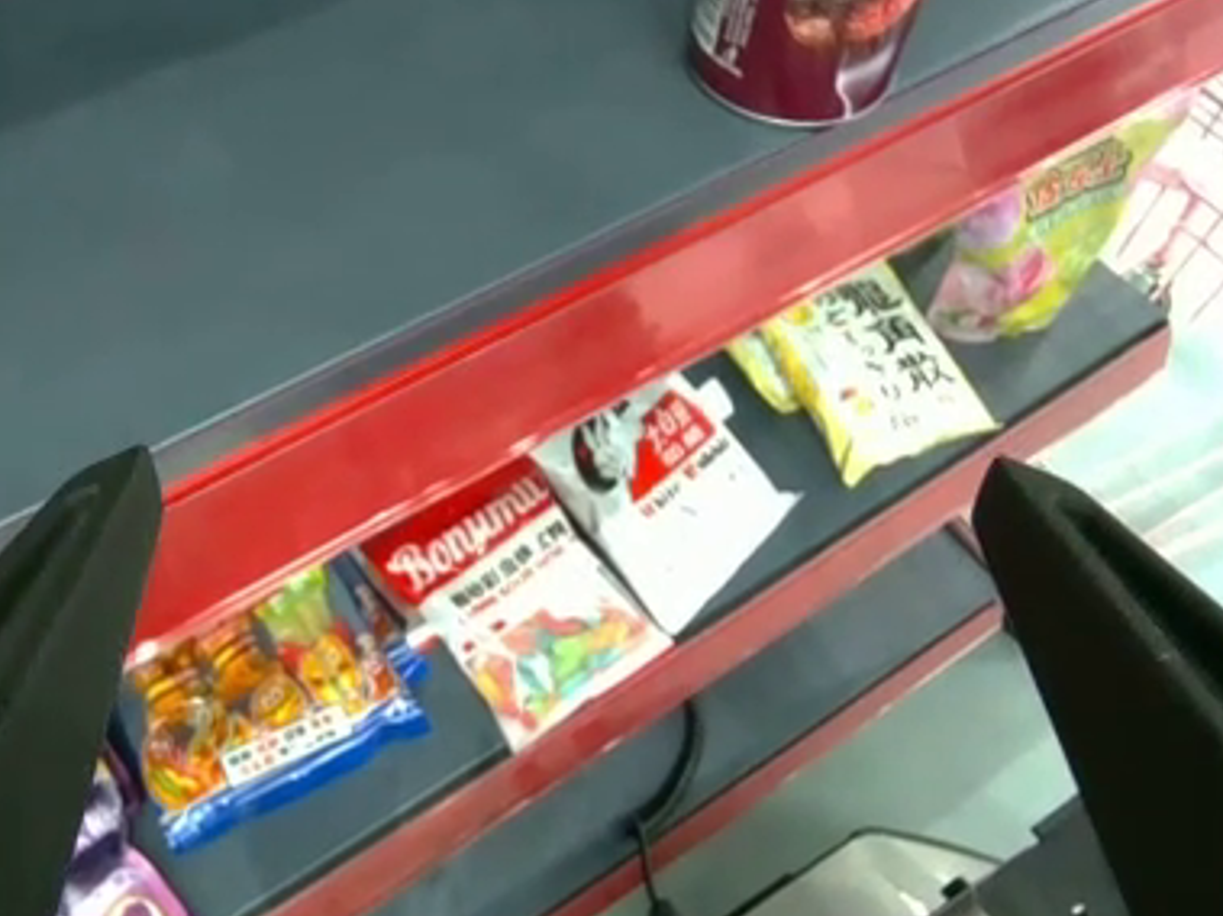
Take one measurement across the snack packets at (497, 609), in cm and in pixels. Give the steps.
Actual span ≈ 10.9 cm
Edges: (450, 646), (583, 543)
Apparent span = √((583 - 450)² + (646 - 543)²) = 168 px
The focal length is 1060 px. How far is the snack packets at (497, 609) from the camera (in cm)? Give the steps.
Depth = focal length × actual span / apparent span = 1060 × 10.9 / 168 = 68.8 cm
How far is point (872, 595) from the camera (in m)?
1.179
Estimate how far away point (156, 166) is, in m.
0.315
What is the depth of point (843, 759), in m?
1.179
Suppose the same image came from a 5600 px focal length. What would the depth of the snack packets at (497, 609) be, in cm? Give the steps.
Depth = focal length × actual span / apparent span = 5600 × 10.9 / 168 = 363.3 cm
